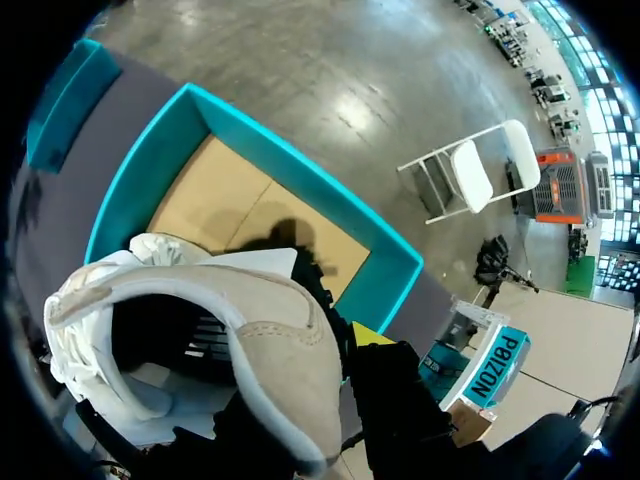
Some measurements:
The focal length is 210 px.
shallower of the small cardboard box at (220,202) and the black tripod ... the small cardboard box
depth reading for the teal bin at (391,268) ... 0.301m
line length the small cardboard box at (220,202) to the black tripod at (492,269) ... 2.171m
